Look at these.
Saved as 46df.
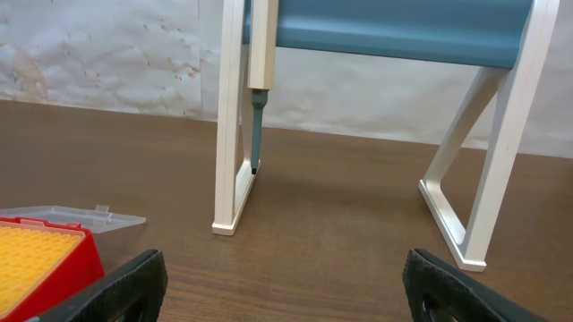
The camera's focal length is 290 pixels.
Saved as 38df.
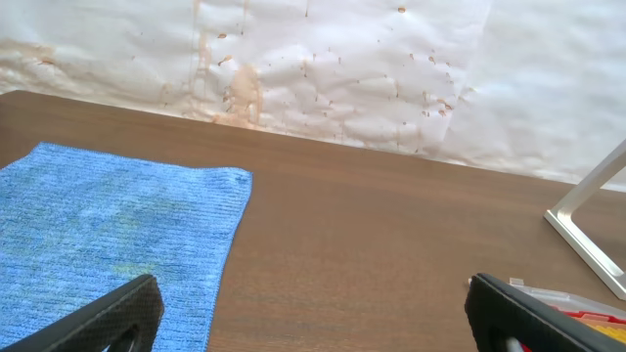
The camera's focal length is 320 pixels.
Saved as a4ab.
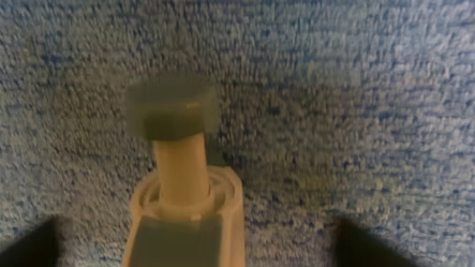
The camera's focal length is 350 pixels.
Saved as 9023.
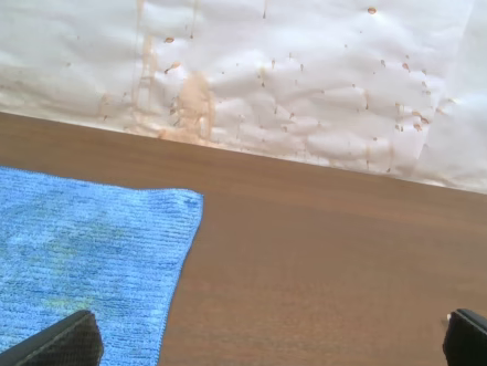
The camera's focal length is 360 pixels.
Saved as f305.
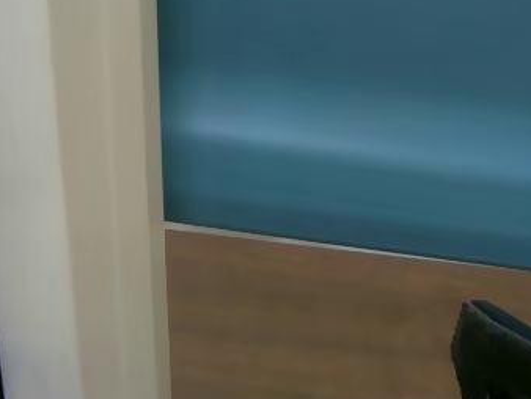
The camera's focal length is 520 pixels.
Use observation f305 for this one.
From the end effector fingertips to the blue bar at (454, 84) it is 6.0 cm.
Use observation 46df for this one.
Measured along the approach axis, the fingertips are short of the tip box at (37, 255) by 9.0 cm.
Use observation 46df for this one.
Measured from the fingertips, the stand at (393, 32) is 25.6 cm away.
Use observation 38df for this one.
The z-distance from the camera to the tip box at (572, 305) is 34.3 cm.
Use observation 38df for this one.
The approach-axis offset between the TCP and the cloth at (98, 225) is 18.3 cm.
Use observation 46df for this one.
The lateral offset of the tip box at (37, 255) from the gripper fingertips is 19.8 cm to the left.
